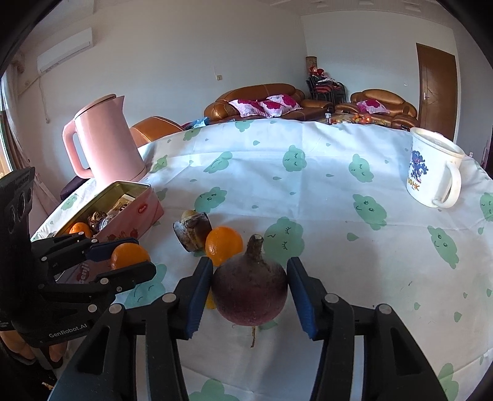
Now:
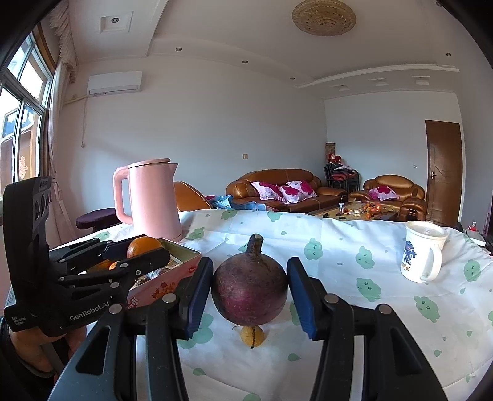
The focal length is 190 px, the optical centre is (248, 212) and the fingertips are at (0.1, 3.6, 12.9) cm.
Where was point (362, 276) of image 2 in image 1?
[359, 193]
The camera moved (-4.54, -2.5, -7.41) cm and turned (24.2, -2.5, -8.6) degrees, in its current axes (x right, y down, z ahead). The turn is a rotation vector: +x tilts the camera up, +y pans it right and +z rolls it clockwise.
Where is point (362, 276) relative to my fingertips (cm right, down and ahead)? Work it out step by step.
In image 1: (359, 193)
Lens distortion: too large to triangulate
Depth by eye ≈ 28.4 cm
Right of the camera ≈ 20.5 cm
Down from the camera ≈ 11.6 cm
Offset = (right, down, depth) - fingertips = (20.5, 11.6, 28.4) - (0.1, 3.6, 12.9) = (20.4, 8.0, 15.5) cm
Would the fingertips close on that exact spot? no
